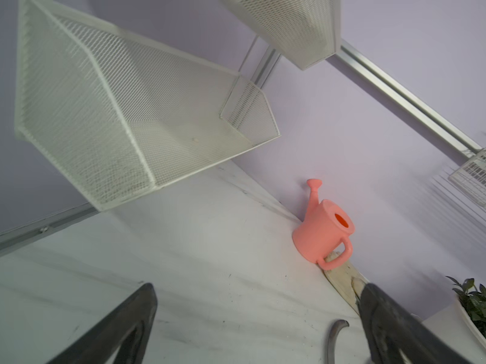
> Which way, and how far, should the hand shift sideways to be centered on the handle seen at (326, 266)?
14.9 cm to the right
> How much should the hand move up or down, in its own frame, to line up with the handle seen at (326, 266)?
29.6 cm down
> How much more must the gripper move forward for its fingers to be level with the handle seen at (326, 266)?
around 27.6 cm
